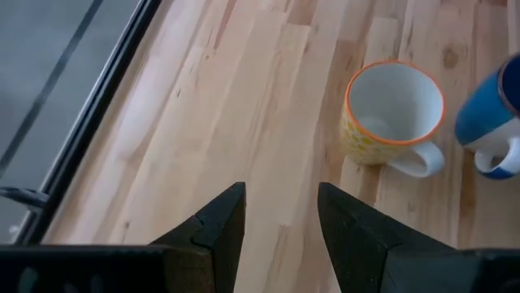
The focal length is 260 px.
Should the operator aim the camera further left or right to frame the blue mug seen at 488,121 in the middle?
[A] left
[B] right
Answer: B
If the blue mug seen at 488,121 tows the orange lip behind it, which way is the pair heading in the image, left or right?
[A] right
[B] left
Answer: A
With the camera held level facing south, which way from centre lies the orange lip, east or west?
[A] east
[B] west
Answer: B
